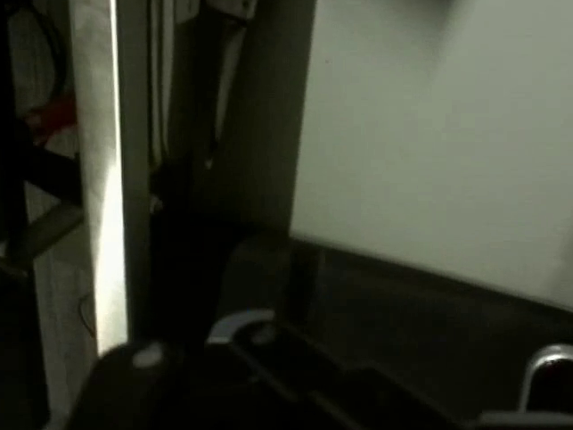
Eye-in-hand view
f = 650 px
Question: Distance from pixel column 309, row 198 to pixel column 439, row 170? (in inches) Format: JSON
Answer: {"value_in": 2.5}

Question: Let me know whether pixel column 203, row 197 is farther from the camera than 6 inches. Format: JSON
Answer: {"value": true}

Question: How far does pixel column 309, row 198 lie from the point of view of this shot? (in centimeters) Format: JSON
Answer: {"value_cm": 29.8}

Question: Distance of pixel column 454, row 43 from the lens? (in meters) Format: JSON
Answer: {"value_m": 0.236}

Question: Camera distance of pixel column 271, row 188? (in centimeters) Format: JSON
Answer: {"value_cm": 30.4}

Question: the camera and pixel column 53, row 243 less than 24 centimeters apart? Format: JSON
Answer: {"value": false}

